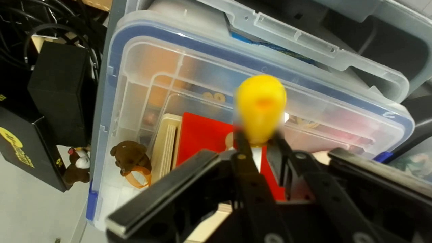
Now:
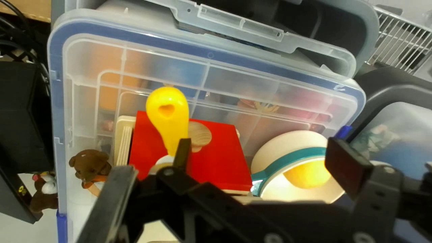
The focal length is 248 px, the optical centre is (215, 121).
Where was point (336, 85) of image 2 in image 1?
[386, 112]
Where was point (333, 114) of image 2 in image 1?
[376, 139]
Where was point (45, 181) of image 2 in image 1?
[79, 156]
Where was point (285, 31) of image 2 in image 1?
[340, 48]
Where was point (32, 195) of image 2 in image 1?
[66, 167]
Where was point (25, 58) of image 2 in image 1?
[77, 42]
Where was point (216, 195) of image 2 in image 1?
on the gripper
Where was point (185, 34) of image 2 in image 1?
[242, 45]
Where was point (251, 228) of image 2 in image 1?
on the gripper
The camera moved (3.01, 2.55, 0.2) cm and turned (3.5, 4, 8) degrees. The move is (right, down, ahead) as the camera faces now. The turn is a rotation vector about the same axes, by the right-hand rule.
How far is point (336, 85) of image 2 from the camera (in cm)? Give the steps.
Match in image 1: (386, 112)
Lens distortion: small
With the camera's turn undone = (386, 112) rotated by (-3.5, -4, -8) degrees = (359, 106)
Parallax in x = 359 - 336 = 23 px
Pixels from centre = 359 - 215 = 144 px
Depth = (focal length · move right - pixels from centre · move ahead) / parallax = (248 · 3.01 - 144 · 0.2) / 23 = (746.48 - 28.8) / 23 = 717.68 / 23 = 31.2 cm
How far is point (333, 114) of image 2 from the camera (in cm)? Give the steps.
Match in image 1: (376, 139)
Lens distortion: small
With the camera's turn undone = (376, 139) rotated by (-3.5, -4, -8) degrees = (355, 133)
Parallax in x = 355 - 333 = 22 px
Pixels from centre = 355 - 215 = 140 px
Depth = (focal length · move right - pixels from centre · move ahead) / parallax = (248 · 3.01 - 140 · 0.2) / 22 = (746.48 - 28) / 22 = 718.48 / 22 = 32.7 cm
